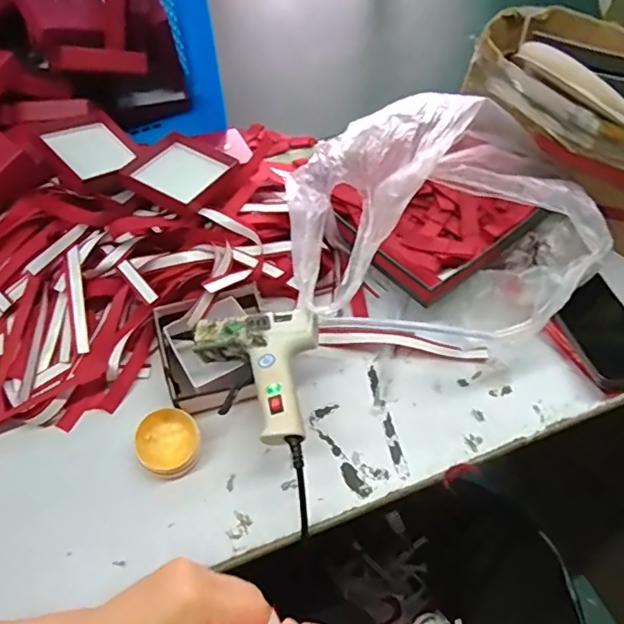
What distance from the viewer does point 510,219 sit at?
0.550 m

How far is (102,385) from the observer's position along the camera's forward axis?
491 mm

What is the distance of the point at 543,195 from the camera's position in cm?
45.7

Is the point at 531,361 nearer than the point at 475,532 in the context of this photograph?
Yes

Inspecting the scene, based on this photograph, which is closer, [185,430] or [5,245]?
[185,430]

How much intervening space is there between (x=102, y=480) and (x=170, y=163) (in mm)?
354

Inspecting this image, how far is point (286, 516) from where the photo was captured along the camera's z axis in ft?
1.396

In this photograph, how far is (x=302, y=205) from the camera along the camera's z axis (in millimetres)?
511

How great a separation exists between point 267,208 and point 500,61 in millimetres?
273

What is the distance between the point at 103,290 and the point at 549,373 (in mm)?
430

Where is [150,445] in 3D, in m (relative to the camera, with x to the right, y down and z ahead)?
(-0.138, 0.114, 0.446)

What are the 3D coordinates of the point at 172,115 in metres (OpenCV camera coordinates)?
(-0.184, -0.256, 0.710)

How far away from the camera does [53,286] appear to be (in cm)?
51.8

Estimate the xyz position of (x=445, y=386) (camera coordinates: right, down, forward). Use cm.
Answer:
(12.1, 6.9, 50.1)

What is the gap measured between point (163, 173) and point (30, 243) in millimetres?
161

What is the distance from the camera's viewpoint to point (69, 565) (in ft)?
1.317

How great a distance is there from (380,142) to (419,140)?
3.2 centimetres

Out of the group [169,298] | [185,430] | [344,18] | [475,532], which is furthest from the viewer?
[344,18]

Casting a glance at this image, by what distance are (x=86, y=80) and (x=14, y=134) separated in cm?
12.3

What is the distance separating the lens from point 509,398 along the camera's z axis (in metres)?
0.494

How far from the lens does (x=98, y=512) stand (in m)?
0.421

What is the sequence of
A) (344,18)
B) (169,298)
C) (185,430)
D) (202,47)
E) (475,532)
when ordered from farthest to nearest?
(344,18) → (475,532) → (202,47) → (169,298) → (185,430)
